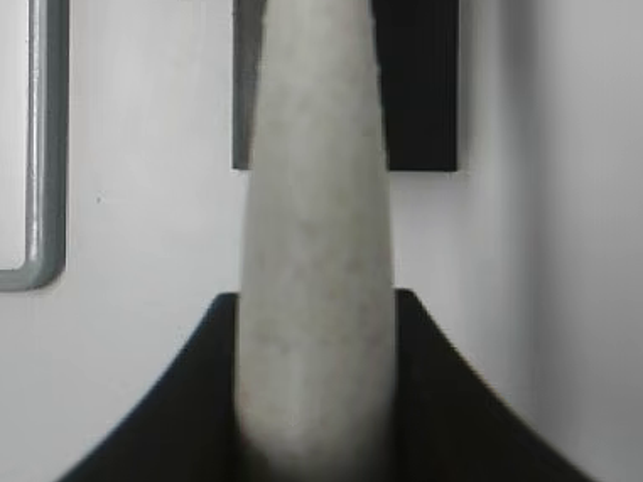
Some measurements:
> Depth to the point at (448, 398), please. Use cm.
8.9
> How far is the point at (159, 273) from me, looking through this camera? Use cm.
29.6
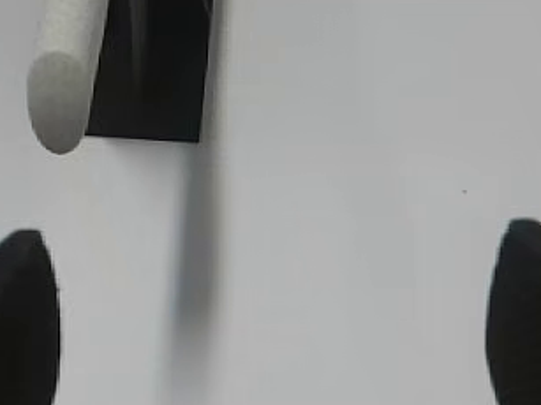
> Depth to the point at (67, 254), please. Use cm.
38.0
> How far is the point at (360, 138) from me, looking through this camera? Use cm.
42.5
